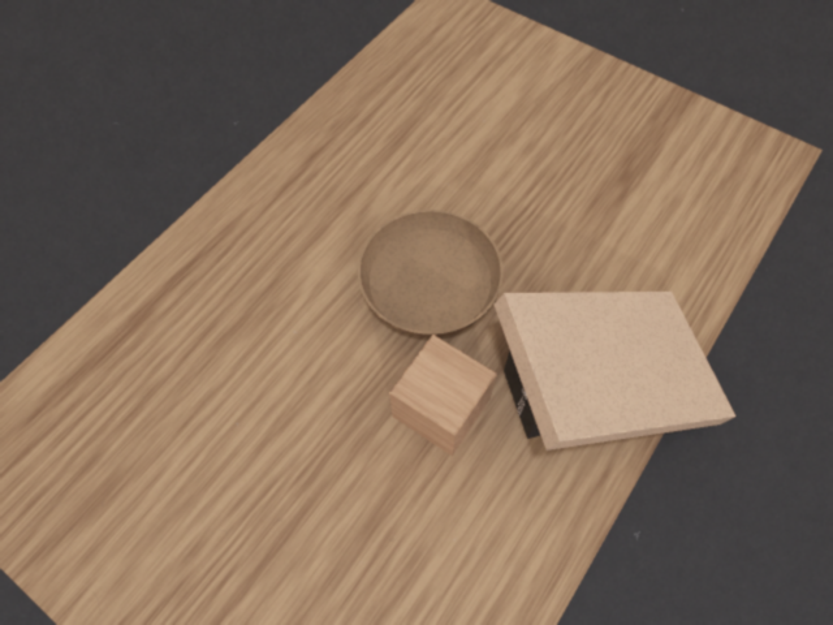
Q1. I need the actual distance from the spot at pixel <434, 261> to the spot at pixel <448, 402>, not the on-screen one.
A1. 116 millimetres

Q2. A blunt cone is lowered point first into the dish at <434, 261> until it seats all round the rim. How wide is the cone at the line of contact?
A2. 87 millimetres

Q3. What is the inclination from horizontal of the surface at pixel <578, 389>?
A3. 24 deg

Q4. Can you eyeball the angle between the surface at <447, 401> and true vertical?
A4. 90 deg

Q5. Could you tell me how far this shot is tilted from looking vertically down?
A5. 28 deg

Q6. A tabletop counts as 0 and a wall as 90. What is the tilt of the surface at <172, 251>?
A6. 0 deg

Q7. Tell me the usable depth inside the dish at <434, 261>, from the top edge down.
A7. 13 millimetres

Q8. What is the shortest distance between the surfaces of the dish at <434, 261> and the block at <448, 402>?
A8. 12 millimetres

